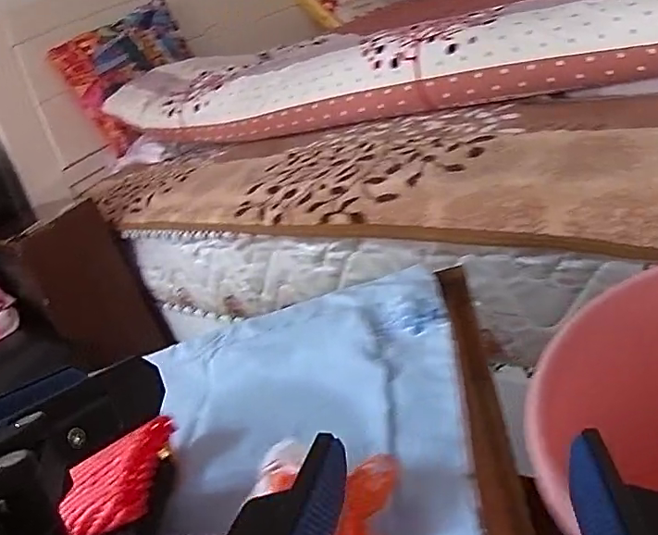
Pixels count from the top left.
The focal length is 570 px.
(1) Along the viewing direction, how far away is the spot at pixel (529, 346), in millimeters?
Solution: 542 millimeters from the camera.
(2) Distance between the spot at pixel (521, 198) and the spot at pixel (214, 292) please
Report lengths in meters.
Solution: It comes to 0.582 meters.
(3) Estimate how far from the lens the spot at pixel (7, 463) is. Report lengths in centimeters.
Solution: 8.7 centimeters or so.
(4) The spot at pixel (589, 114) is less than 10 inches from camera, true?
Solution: No.
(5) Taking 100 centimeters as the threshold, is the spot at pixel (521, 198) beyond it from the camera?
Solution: No.
